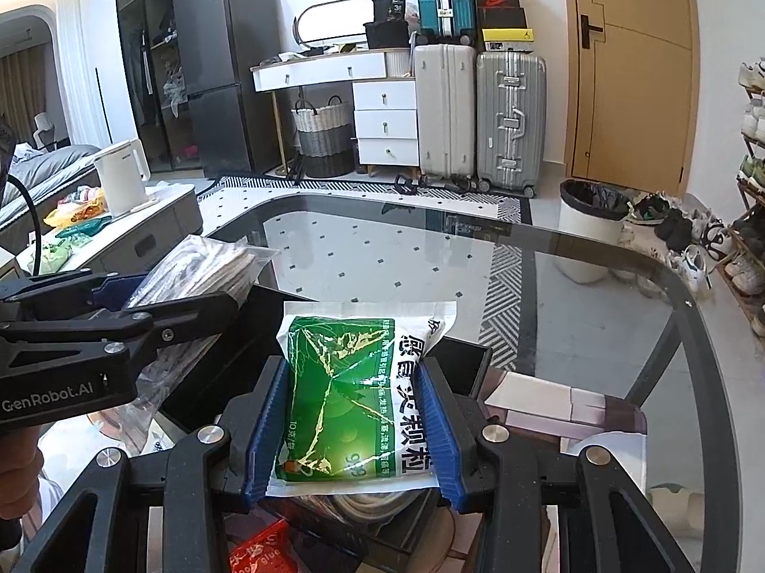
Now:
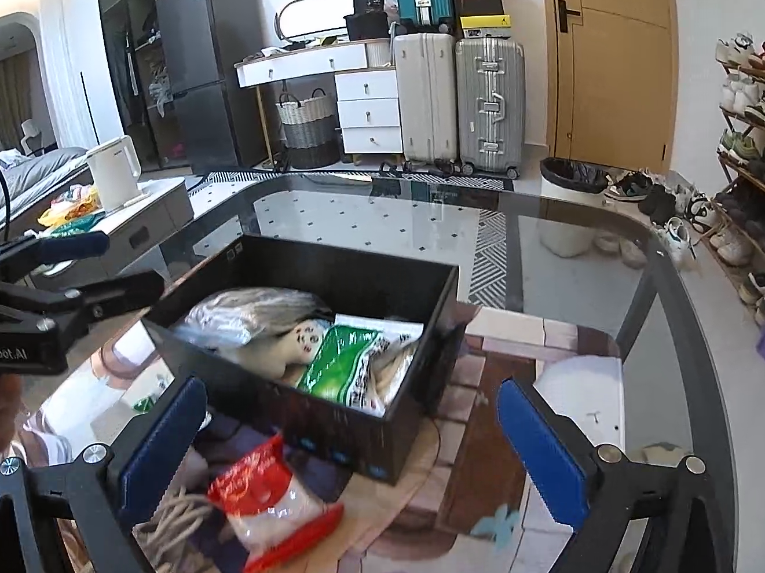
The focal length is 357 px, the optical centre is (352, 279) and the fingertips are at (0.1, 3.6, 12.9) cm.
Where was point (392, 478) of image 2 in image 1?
out of view
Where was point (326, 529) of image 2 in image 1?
out of view
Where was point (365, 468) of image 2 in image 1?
[373, 563]
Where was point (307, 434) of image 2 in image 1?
[313, 530]
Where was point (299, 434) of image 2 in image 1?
[305, 527]
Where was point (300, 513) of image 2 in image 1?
out of view
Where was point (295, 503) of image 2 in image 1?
out of view
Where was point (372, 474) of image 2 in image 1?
[381, 568]
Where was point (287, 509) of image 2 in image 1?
out of view
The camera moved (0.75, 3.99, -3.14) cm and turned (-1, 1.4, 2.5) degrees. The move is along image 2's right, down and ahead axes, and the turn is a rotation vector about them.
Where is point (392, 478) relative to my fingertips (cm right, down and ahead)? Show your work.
Same point in image 1: out of view, so can't triangulate
Depth: about 16.6 cm
Right of the camera: about 2.1 cm
Down from the camera: about 10.5 cm
Offset = (right, down, depth) - fingertips = (2.1, 10.5, 16.6) - (0.1, 3.6, 12.9) = (2.0, 6.9, 3.7) cm
Would closing now pinch that exact spot? no
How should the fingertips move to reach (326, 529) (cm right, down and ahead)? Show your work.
Same point in image 1: out of view, so can't triangulate
Depth: about 14.9 cm
Right of the camera: about -1.3 cm
Down from the camera: about 12.8 cm
Offset = (right, down, depth) - fingertips = (-1.3, 12.8, 14.9) - (0.1, 3.6, 12.9) = (-1.4, 9.2, 2.0) cm
Would closing now pinch that exact spot? no
